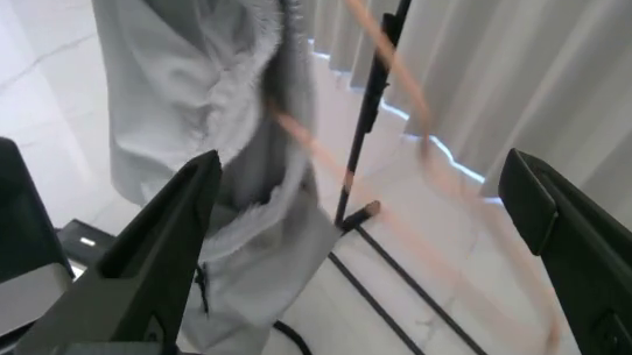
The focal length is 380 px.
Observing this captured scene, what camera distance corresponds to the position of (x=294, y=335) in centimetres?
101.9

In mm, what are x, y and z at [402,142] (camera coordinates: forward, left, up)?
(1598, -372, 152)

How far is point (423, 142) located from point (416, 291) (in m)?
0.705

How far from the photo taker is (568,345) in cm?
107.5

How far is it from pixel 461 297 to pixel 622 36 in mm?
842

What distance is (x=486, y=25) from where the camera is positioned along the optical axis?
1218 mm

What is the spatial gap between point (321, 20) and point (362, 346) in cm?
148.0

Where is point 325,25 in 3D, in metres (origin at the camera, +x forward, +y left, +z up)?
(1.826, -0.049, 0.749)

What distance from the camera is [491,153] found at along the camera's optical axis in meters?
1.404

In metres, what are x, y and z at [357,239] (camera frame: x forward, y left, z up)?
(1.244, -0.137, -0.202)

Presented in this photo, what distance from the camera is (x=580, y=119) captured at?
3.573 feet

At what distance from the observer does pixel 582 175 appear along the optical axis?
1140 millimetres

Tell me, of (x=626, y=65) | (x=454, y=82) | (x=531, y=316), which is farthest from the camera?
(x=454, y=82)

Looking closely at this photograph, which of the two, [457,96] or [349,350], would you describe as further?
[457,96]

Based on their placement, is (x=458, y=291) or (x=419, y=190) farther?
(x=419, y=190)

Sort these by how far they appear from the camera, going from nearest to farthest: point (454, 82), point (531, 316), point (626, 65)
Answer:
point (626, 65) → point (531, 316) → point (454, 82)

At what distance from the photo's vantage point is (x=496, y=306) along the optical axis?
3.721 feet

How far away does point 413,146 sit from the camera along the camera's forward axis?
1593 millimetres

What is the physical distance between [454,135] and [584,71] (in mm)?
547

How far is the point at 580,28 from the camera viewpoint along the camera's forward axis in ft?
3.260

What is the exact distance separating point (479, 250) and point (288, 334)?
2.301 feet

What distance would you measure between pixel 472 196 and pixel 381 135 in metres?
0.449

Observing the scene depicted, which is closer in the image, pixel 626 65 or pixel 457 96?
pixel 626 65
